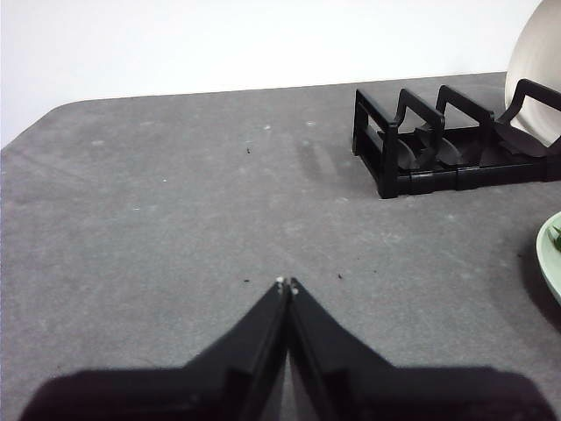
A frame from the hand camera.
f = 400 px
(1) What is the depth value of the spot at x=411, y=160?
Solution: about 41.3 cm
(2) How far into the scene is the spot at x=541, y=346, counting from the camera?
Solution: about 25.0 cm
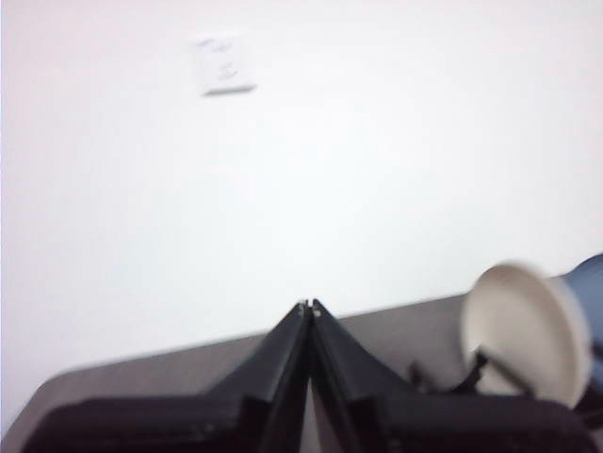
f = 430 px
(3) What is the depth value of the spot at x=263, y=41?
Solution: about 74.3 cm
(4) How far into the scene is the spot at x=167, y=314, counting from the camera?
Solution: about 78.6 cm
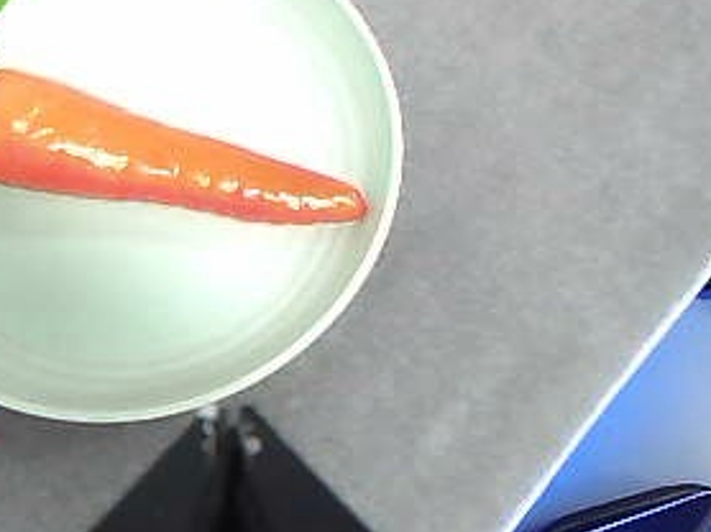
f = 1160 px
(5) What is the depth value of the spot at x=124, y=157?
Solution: about 40.4 cm
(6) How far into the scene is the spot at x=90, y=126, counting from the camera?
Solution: about 40.5 cm
